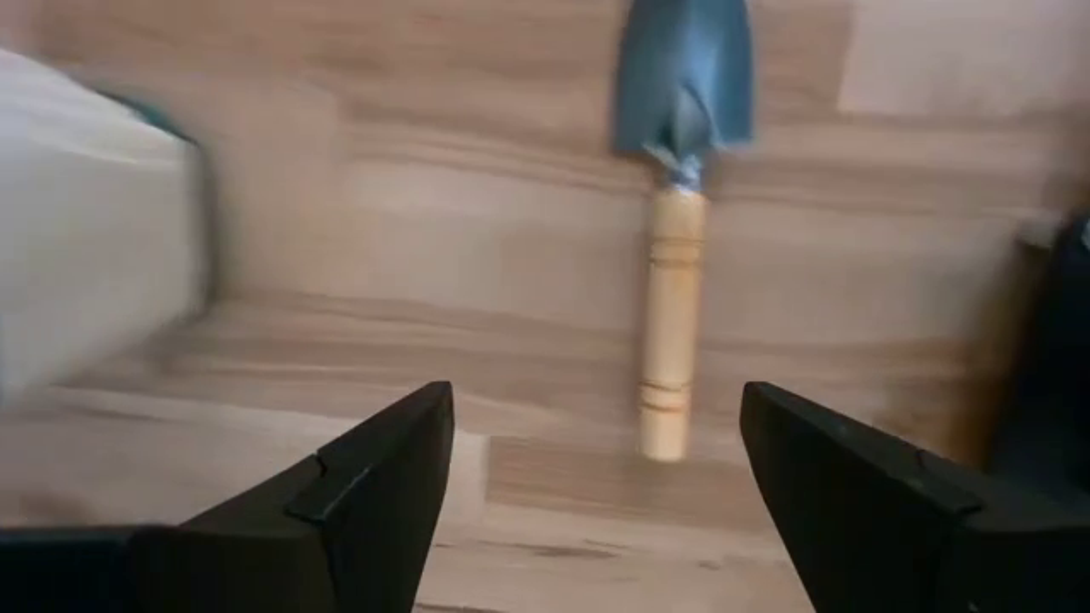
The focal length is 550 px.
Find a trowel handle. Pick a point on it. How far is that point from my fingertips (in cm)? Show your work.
Where the fingertips would meet: pixel (608, 400), depth ≈ 10.9 cm
Trowel handle: pixel (675, 263), depth ≈ 19.1 cm
Ahead = object depth − fingertip depth = 19.1 − 10.9 = 8.2 cm
Right of the fingertips ≈ 3.1 cm
Down from the fingertips ≈ -3.4 cm
Distance = √(ahead² + right² + down²) = √(8.2² + 3.1² + (-3.4)²) = 9.4 cm
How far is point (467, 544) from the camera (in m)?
0.237
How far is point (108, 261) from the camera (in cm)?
15.2
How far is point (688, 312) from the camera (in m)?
0.194
